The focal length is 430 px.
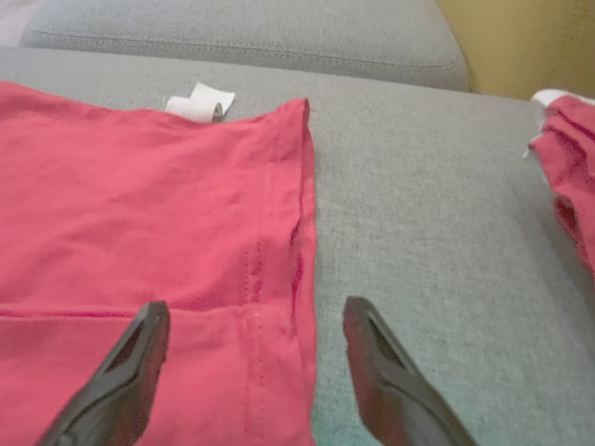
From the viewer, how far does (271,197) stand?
0.19 meters

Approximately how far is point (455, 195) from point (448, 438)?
0.561ft

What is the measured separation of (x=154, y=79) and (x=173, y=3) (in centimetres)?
27.8

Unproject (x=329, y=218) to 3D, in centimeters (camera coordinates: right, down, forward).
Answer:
(1.4, -0.2, 19.5)

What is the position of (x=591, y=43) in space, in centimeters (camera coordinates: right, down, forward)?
(26.7, -16.3, 44.0)

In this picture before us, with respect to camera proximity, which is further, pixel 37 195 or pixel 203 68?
pixel 203 68

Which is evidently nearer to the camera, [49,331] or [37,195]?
[49,331]

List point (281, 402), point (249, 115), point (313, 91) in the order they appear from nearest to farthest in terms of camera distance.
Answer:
point (281, 402), point (249, 115), point (313, 91)

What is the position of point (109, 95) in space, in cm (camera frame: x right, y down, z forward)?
(-11.5, -7.8, 26.4)

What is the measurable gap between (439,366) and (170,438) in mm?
91

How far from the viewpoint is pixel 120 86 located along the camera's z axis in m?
0.28

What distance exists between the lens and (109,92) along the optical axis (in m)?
0.27

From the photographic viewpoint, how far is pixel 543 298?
0.18 m

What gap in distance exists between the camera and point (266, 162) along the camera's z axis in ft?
0.69

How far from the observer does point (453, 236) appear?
0.648 feet

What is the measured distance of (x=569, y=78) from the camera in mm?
460

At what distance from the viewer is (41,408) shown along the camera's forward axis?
112 millimetres

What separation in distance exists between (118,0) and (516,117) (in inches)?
17.91

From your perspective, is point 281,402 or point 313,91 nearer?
point 281,402

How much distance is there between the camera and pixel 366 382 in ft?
0.27

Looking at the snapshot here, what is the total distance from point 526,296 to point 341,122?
144 mm

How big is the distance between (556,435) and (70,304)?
0.16m

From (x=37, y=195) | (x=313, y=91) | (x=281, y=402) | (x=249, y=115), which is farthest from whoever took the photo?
(x=313, y=91)
